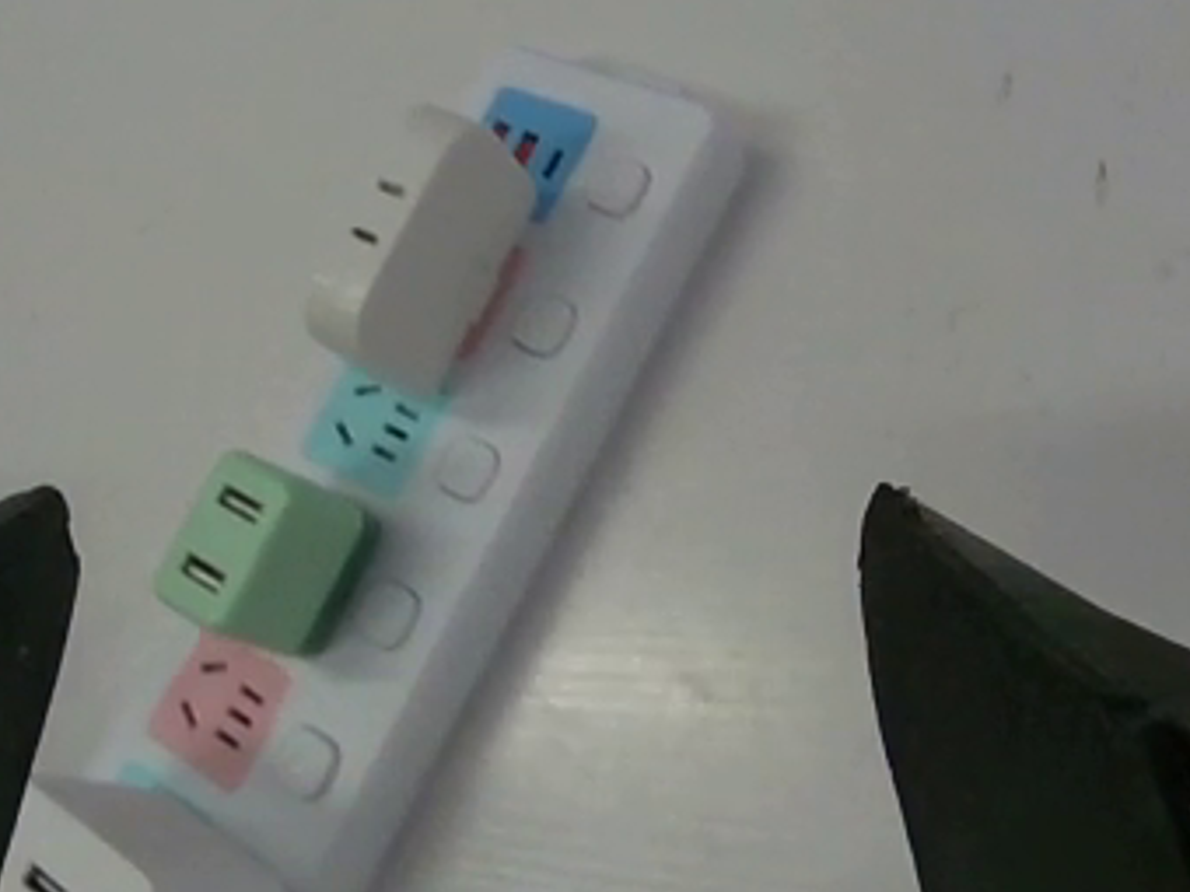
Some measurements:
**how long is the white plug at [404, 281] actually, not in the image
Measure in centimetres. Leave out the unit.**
6.4

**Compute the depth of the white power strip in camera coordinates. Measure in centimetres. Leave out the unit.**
35.1

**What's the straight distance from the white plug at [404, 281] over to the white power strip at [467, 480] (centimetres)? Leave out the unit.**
5.7

